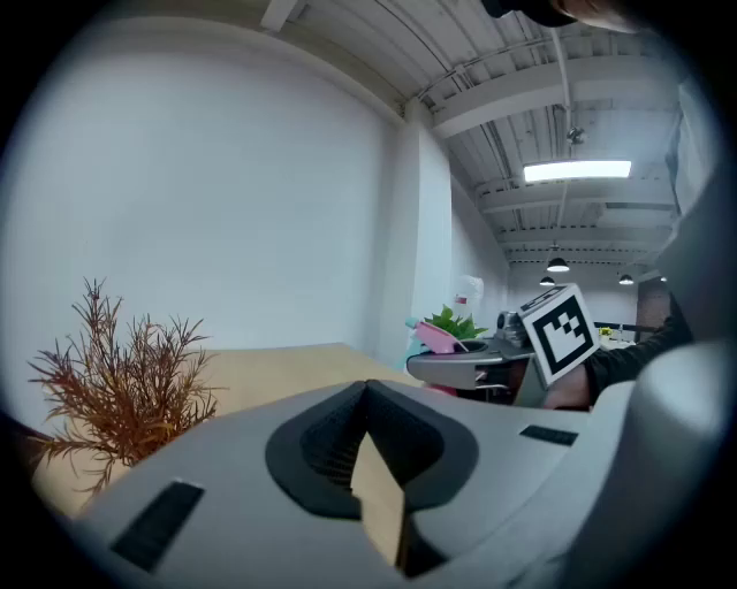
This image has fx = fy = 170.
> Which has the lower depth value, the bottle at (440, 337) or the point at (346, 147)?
bottle at (440, 337)
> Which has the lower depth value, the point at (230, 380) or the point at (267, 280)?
point at (230, 380)
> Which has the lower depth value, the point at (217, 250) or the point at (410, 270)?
point at (217, 250)
